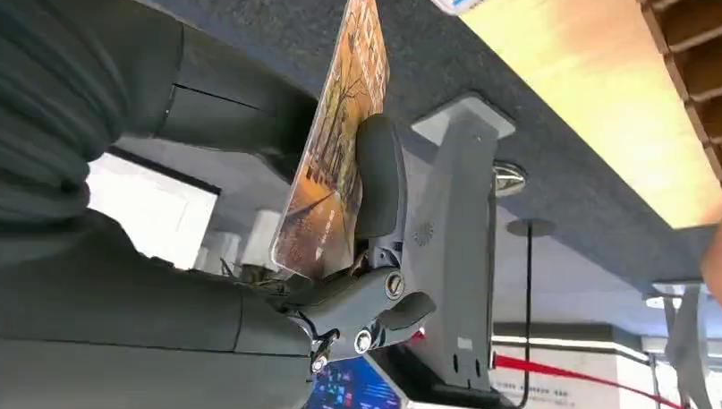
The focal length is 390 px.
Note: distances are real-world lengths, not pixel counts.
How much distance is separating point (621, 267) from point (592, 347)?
2056 millimetres

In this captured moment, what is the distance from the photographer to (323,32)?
4.208 ft

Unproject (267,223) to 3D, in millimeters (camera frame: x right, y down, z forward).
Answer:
(-679, 138, 2819)

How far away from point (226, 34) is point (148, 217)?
151.8 centimetres

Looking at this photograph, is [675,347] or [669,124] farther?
[675,347]

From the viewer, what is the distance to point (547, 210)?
2.093m

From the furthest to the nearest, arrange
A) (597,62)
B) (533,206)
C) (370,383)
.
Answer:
(370,383) > (533,206) > (597,62)

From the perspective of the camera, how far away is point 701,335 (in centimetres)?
247.5

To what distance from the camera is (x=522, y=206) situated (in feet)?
6.895

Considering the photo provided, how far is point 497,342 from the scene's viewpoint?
505.5 centimetres

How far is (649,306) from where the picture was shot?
3295mm

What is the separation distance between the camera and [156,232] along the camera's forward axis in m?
2.401

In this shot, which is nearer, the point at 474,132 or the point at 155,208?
the point at 474,132

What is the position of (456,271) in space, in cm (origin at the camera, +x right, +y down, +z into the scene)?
(30.2, 21.2, 122.5)

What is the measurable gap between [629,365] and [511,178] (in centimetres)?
364.7

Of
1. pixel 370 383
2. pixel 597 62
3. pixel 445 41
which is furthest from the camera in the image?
pixel 370 383

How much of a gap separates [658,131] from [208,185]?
2625 millimetres

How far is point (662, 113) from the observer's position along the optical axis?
0.323 m

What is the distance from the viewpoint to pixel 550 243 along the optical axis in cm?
250.2

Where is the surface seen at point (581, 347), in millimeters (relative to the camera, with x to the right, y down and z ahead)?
(2441, 1584, 4270)

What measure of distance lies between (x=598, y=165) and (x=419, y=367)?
1180 millimetres

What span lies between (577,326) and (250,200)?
3.925m

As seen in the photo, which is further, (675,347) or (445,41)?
(675,347)
